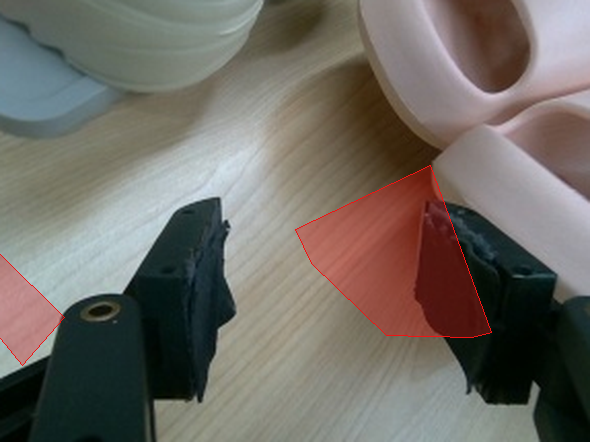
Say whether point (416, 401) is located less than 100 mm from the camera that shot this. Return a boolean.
false

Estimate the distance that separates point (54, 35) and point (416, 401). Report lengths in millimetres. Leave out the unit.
212

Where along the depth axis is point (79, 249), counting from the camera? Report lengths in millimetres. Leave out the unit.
162

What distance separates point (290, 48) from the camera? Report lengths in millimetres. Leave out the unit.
248

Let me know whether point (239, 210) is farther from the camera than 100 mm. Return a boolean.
true

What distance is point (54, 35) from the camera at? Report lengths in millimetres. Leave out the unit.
166

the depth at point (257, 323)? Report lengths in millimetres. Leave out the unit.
181

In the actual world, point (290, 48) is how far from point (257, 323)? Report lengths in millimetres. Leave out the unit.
153

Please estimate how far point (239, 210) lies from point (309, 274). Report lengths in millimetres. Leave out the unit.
42

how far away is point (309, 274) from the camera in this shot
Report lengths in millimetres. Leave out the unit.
200

